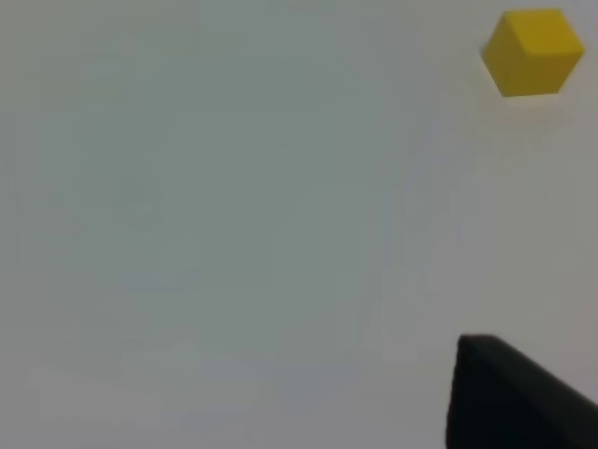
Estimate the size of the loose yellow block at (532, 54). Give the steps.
True size ≈ 5.3 cm
Edge pixels: (529, 8), (536, 94)
Size in the image = √((536 - 529)² + (94 - 8)²) = 86 px
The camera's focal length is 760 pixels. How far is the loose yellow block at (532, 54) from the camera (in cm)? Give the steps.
Depth = focal length × true size / size in the image = 760 × 5.3 / 86 = 46.8 cm
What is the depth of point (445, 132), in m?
0.45
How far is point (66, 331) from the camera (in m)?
0.36
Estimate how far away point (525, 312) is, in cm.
38.1
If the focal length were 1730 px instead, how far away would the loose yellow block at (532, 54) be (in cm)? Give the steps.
Depth = focal length × true size / size in the image = 1730 × 5.3 / 86 = 106.6 cm
